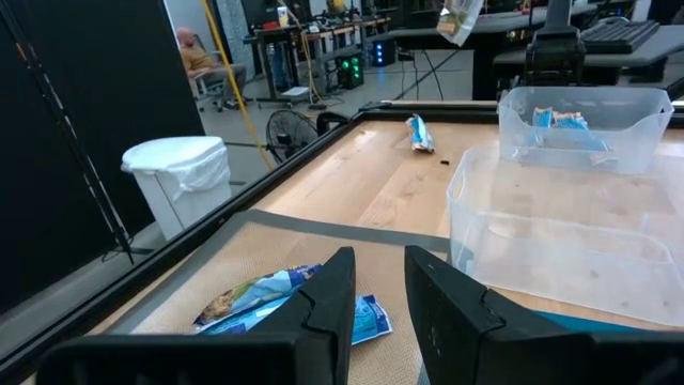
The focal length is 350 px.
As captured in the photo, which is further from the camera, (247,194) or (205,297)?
(247,194)

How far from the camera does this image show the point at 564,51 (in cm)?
57.3

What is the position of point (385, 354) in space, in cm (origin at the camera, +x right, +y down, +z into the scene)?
(3.1, 12.2, 26.6)

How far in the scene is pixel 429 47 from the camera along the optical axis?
1.262m

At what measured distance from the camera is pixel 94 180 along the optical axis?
5.916 feet

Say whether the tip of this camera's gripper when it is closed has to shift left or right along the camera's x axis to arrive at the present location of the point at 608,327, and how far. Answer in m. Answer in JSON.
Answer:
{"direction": "right", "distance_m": 0.190}

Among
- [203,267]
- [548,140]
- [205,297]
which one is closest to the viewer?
[205,297]

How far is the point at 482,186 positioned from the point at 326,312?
449mm

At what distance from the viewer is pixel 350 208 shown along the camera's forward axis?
18.22 inches

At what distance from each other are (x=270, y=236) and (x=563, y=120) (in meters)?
0.480

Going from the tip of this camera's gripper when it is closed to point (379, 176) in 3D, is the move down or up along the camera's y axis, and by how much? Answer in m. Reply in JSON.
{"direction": "up", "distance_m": 0.049}

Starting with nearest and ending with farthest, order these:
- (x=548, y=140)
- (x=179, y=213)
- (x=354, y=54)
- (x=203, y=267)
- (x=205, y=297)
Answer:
(x=205, y=297)
(x=203, y=267)
(x=548, y=140)
(x=179, y=213)
(x=354, y=54)

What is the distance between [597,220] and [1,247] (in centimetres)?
212.0

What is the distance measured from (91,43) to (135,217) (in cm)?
95.0

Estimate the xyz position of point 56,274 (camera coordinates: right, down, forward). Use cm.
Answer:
(-144.5, 39.1, 171.2)

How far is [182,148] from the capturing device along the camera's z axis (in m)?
1.644

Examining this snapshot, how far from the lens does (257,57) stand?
4639mm

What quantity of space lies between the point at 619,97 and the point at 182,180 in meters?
1.501

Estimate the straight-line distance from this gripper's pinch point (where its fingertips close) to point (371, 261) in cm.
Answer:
25.8

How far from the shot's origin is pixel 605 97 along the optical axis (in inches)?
20.99

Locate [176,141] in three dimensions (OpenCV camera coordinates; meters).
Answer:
(-0.859, -0.278, 1.761)

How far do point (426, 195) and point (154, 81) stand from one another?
7.010ft

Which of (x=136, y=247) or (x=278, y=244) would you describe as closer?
(x=278, y=244)

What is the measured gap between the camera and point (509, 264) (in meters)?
0.299

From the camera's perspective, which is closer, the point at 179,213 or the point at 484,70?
the point at 484,70

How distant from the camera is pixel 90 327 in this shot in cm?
32.2

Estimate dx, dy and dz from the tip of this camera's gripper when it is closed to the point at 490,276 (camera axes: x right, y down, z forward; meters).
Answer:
(0.121, 0.054, 0.203)
